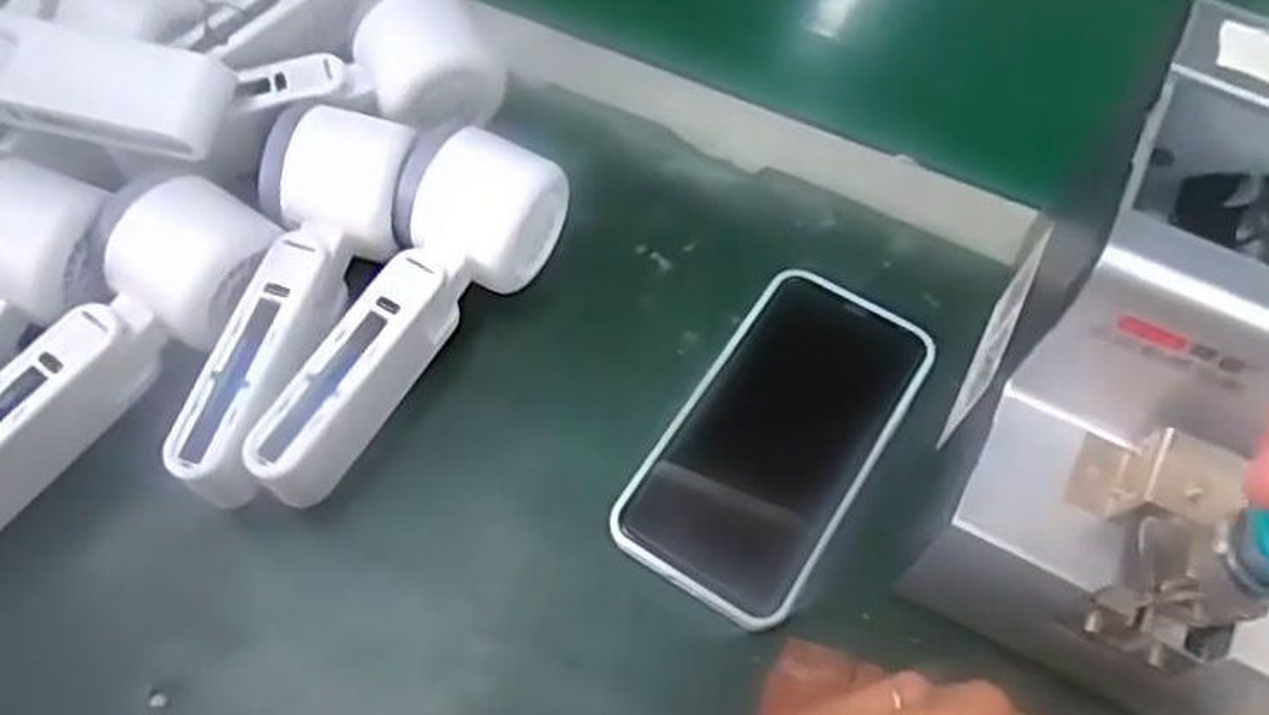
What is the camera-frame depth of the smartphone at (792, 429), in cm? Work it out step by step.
Edge pixels: (864, 299), (683, 589)
True size across the line of sight ≈ 13.5 cm
Apparent size = √((864 - 683)² + (589 - 299)²) = 342 px
Focal length ≈ 970 px
Depth = focal length · true size / apparent size = 970 · 13.5 / 342 = 38.3 cm
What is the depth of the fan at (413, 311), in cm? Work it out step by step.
Edge pixels: (527, 150), (294, 507)
True size across the line of sight ≈ 16.6 cm
Apparent size = √((527 - 294)² + (507 - 150)²) = 426 px
Depth = focal length · true size / apparent size = 970 · 16.6 / 426 = 37.8 cm
